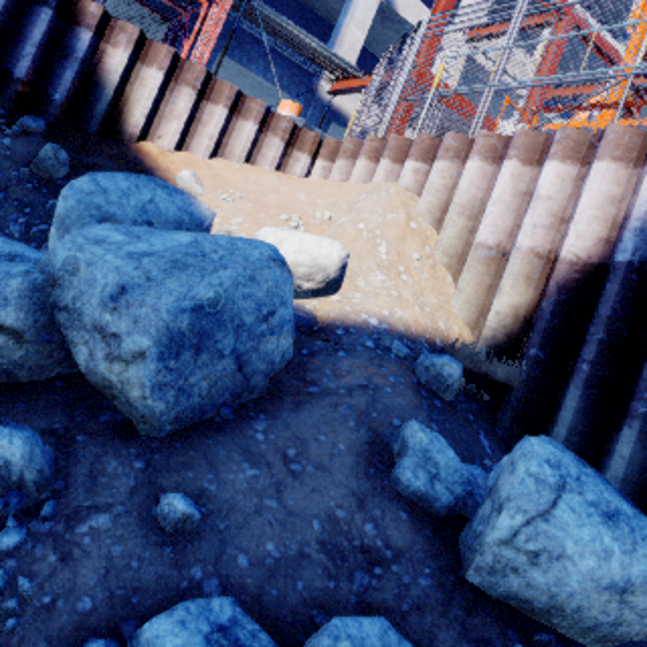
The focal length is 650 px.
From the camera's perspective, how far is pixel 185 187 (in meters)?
7.46

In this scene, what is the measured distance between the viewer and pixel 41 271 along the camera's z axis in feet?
11.7

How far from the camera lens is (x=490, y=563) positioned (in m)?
3.21

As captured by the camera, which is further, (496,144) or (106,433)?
(496,144)

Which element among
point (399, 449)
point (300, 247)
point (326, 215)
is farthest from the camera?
point (326, 215)

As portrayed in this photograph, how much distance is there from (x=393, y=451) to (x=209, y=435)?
3.62 feet

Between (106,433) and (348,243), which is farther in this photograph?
(348,243)

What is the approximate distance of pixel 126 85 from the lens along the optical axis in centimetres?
779

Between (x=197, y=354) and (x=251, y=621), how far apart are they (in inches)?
56.9

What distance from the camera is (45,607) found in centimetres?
261

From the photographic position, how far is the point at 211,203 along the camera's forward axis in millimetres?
7457

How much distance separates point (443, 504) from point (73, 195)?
143 inches

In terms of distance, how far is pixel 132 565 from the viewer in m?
2.88

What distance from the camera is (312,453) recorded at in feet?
12.6

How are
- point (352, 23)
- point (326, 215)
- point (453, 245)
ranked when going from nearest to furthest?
point (453, 245)
point (326, 215)
point (352, 23)

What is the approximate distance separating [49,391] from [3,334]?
46 cm

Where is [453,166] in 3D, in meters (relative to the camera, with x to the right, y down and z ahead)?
(1.44, -1.80, 7.26)

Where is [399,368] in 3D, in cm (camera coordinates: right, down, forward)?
(55, 31, 501)

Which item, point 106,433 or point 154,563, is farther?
point 106,433

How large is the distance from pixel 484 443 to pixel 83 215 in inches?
140

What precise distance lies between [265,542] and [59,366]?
1669 mm

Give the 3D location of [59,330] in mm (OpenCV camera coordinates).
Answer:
(-1553, 25, 3695)

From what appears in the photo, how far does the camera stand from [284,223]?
7.26m
